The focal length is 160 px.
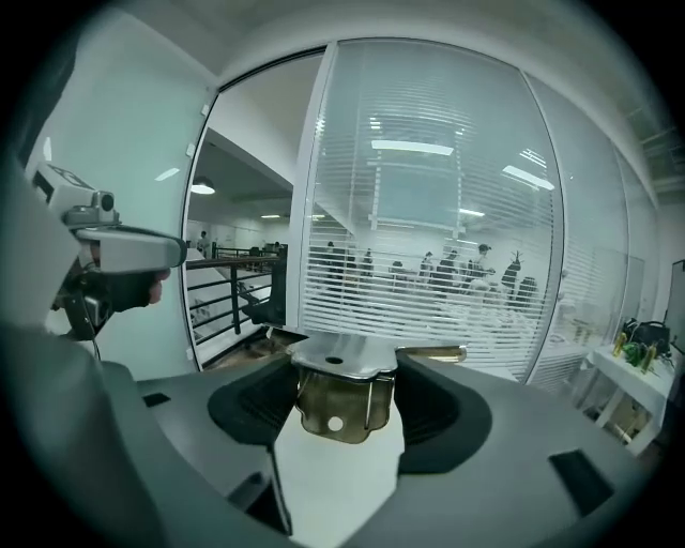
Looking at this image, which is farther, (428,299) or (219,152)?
(219,152)

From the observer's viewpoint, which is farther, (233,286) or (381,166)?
(233,286)

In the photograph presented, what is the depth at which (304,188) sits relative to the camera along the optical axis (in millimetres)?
537

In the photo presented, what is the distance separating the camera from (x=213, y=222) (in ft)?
14.194

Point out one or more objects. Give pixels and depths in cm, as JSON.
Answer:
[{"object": "bracket", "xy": [339, 398], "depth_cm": 7.2}]

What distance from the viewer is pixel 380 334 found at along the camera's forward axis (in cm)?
55.9

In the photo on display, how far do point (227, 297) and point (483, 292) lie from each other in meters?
2.060

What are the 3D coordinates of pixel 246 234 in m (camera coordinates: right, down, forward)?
(-3.532, -1.492, 5.194)

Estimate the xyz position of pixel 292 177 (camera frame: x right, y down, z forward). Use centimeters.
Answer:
(-82.3, -155.2, 223.6)

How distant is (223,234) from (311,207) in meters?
6.230

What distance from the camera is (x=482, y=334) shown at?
18.86 inches

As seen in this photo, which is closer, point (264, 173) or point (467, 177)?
point (467, 177)

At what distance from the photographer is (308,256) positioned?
58.7 cm

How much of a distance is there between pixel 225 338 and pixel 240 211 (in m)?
5.046

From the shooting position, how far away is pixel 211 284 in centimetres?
131.0

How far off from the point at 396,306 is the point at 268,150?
2291 millimetres

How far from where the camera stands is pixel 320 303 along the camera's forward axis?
0.597m

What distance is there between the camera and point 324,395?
73 millimetres
